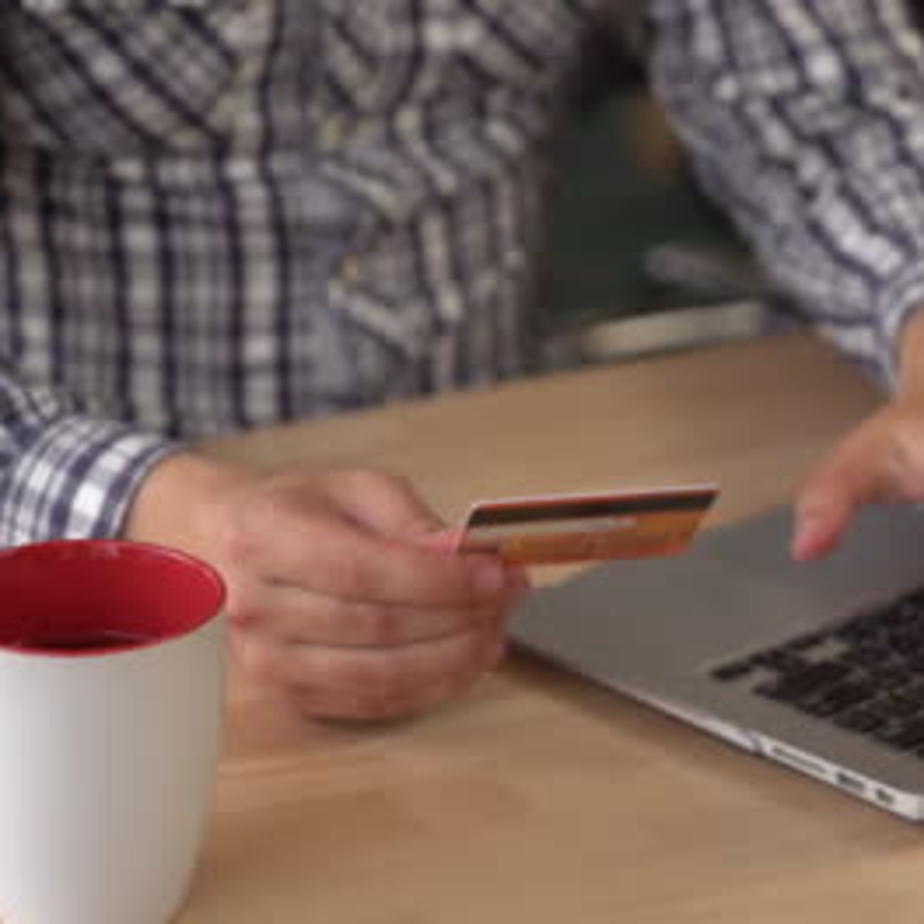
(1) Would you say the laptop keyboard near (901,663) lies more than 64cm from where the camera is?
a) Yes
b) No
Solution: a
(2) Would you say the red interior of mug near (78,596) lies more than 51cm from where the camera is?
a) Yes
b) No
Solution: a
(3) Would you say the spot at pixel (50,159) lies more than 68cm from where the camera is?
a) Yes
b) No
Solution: a
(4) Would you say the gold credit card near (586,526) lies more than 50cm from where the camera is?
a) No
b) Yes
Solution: b
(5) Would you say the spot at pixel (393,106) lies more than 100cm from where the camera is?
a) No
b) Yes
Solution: b
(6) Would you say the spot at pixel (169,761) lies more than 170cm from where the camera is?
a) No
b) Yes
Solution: a
